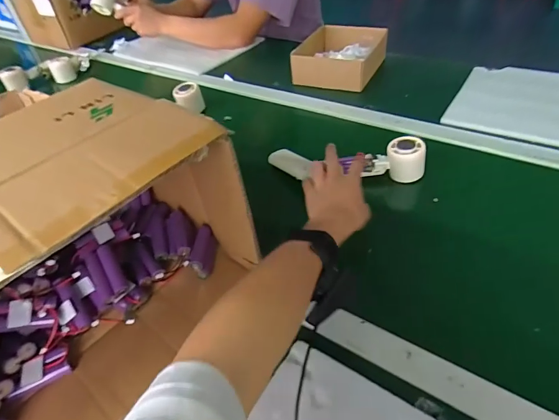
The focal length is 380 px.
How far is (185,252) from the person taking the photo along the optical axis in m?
0.50

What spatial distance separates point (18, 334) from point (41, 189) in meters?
0.23

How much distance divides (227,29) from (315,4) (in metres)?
0.36

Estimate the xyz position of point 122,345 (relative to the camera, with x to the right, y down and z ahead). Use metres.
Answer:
(-0.186, 0.160, 0.448)

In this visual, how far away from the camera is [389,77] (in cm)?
88.8

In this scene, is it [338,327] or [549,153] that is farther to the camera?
[549,153]

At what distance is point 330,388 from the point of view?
37.2 cm

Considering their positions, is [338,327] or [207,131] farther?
[338,327]

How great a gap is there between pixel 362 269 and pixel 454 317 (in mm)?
156

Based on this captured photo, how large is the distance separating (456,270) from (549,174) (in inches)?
9.62

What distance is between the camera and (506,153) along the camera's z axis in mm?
650

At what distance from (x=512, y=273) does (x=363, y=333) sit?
0.721ft

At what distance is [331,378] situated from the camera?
0.38m

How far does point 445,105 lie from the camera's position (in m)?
0.74

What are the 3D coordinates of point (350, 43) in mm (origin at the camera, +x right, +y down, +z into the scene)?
(182, -426, 965)

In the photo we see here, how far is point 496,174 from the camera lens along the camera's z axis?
671 mm

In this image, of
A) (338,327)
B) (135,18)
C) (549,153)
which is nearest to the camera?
(338,327)

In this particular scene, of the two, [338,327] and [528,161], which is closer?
[338,327]

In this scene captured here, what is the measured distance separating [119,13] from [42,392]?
3.400ft

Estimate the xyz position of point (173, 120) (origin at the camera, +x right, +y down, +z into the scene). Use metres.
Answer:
(-0.103, -0.088, 0.368)

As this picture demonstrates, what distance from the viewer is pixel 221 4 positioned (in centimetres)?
132.8

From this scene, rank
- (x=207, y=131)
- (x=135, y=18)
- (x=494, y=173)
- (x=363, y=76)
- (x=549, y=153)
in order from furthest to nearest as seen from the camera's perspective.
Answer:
(x=135, y=18)
(x=363, y=76)
(x=494, y=173)
(x=549, y=153)
(x=207, y=131)

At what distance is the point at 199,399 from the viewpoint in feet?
0.69
